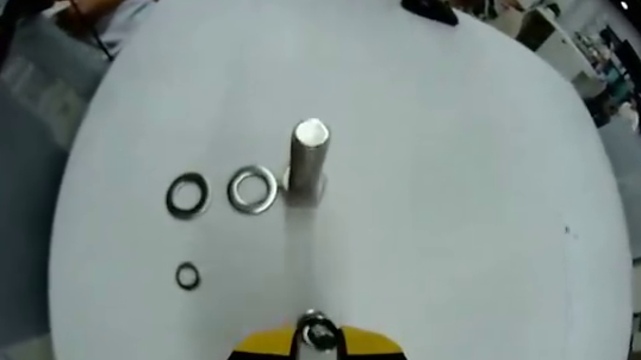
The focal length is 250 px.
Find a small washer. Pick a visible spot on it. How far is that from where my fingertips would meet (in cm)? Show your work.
Where the fingertips would meet: pixel (316, 333), depth ≈ 12.5 cm
Small washer: pixel (246, 172), depth ≈ 17.5 cm
Ahead = object depth − fingertip depth = 17.5 − 12.5 = 5.0 cm
Right of the fingertips ≈ -4.9 cm
Down from the fingertips ≈ -9.5 cm
Straight-line distance = √(ahead² + right² + down²) = √(5.0² + (-4.9)² + (-9.5)²) = 11.8 cm
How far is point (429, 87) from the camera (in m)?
0.225
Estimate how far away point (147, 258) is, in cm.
15.2
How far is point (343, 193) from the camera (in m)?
0.178
